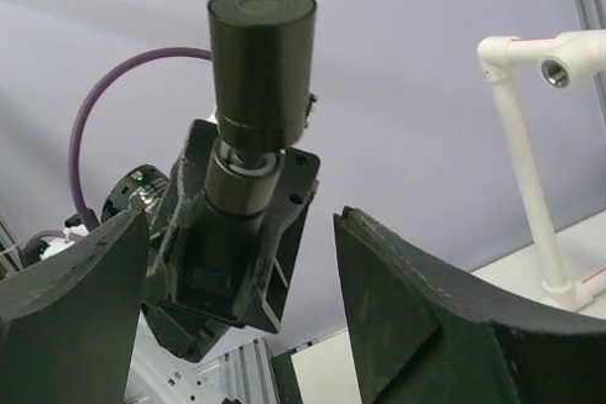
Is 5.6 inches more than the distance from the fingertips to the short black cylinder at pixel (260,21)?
Yep.
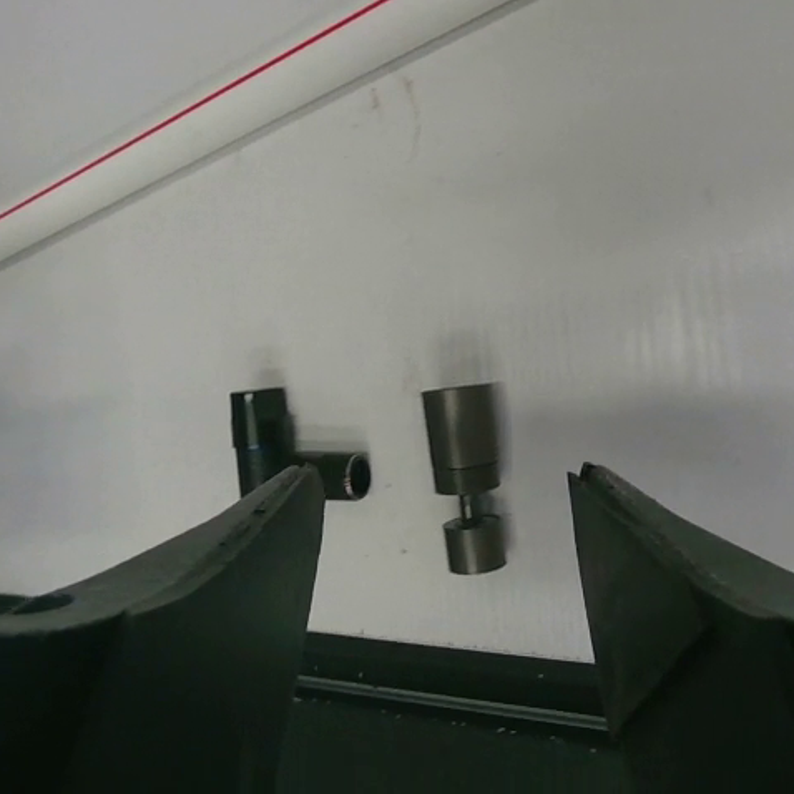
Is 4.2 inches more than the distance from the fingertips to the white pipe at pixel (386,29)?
Nope.
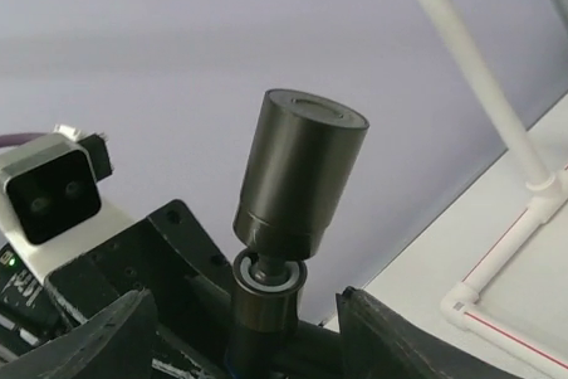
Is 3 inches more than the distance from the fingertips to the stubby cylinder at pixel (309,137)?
Yep.
